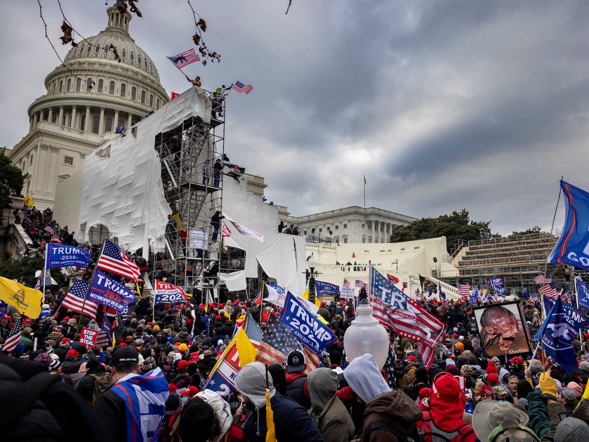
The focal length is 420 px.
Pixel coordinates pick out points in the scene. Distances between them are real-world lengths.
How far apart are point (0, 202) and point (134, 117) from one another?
35.5m

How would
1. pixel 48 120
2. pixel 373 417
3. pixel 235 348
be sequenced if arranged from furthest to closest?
pixel 48 120 → pixel 235 348 → pixel 373 417

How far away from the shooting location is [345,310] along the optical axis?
66.6ft

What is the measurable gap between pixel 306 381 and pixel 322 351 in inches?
110

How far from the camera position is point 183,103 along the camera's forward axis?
26.5 m

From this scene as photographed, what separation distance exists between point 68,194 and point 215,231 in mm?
23166

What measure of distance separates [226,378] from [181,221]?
909 inches

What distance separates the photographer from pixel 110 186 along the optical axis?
105 ft

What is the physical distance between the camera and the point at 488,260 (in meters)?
49.6

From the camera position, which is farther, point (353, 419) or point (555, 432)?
point (353, 419)

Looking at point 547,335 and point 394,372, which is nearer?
point 394,372

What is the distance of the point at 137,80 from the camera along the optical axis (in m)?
67.5

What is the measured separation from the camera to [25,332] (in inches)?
357

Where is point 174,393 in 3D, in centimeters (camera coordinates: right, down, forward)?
(-140, 201, 488)

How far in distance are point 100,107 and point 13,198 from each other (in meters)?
29.7

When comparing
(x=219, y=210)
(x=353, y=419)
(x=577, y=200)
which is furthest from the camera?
(x=219, y=210)

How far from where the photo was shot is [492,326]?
7152 mm

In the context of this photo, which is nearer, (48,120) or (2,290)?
(2,290)

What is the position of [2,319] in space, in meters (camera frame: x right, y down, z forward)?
(-7.68, 2.60, 10.98)

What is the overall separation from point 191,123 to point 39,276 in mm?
14828

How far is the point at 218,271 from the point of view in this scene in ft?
84.0

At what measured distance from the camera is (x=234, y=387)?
468cm

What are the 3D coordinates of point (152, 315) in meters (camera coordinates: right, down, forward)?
(-4.55, 3.03, 13.39)
